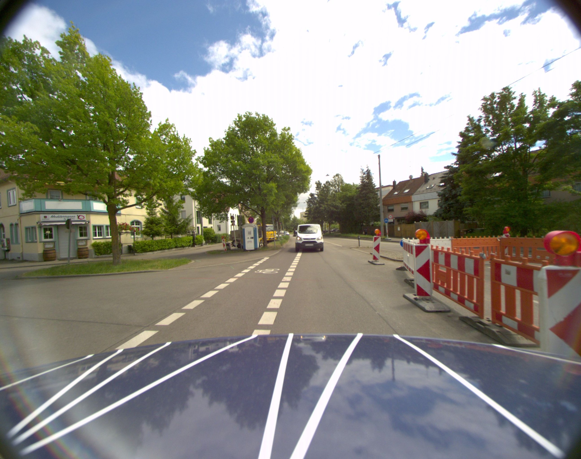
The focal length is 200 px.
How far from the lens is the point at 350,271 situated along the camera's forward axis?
326 inches

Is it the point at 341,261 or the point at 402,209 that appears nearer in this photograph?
the point at 341,261

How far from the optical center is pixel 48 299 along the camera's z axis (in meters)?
6.03

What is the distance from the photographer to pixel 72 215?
17027 millimetres

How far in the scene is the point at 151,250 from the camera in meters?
20.5

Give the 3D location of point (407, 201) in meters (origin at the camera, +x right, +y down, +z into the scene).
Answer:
(20.15, -5.24, 35.58)

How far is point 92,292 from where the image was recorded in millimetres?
6535

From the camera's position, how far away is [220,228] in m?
51.9

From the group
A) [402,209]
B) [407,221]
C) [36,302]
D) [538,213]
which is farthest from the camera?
[402,209]

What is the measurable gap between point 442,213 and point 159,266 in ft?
82.5

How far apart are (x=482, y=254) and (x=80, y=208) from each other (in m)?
27.2

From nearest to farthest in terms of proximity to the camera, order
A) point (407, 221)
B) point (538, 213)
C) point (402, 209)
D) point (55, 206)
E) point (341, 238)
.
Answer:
1. point (538, 213)
2. point (55, 206)
3. point (407, 221)
4. point (402, 209)
5. point (341, 238)

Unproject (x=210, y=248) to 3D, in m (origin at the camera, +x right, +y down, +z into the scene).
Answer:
(-11.10, 2.26, 28.02)

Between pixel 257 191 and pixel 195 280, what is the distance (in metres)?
11.2

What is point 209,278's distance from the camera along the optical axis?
24.7ft

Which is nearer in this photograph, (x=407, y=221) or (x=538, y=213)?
(x=538, y=213)

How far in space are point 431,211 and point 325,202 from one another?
27683 millimetres

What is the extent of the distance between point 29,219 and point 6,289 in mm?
14163

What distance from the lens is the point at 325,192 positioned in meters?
57.1

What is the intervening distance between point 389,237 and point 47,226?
122 feet

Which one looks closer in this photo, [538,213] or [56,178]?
[56,178]

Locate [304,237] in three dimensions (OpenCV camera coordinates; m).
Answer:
(0.92, 0.43, 14.91)

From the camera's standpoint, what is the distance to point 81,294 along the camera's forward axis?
20.7 ft
